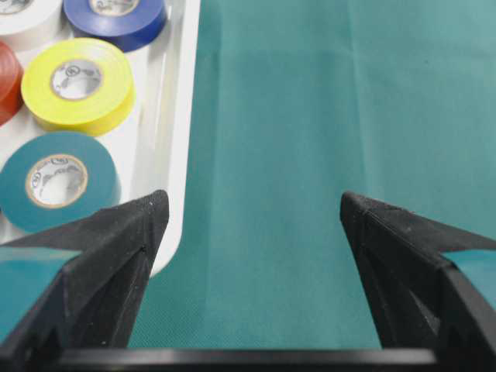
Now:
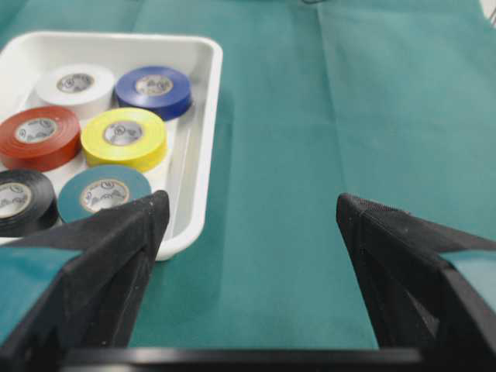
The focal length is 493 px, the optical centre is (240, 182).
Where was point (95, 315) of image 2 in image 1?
on the gripper
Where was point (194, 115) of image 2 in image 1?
[170, 39]
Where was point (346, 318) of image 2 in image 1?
[356, 340]
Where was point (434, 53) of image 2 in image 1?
out of view
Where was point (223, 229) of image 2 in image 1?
[208, 216]
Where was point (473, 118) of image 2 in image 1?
out of view
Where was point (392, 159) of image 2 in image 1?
[422, 105]
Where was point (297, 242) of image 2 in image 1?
[299, 234]
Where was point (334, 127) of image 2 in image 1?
[350, 56]
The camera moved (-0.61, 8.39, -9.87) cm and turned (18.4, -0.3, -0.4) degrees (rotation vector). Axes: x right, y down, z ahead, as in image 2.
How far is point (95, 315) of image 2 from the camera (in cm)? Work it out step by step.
Match in image 1: it moves with the camera, so can't triangulate
Depth ≈ 12.9 cm
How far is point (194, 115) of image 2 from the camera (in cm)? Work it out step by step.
Match in image 1: (170, 39)
Lens distortion: small
With the camera's turn undone = (170, 39) rotated by (-18.4, 0.3, 0.4) degrees = (176, 201)
Parallax in y = 201 - 115 = 86 px
Pixels from centre = 201 - 182 = 19 px
Depth = (focal length * move down - pixels from centre * move ahead) / parallax = (493 * 8.39 - 19 * (-9.87)) / 86 = (4136.27 - (-187.53)) / 86 = 4323.8 / 86 = 50.3 cm
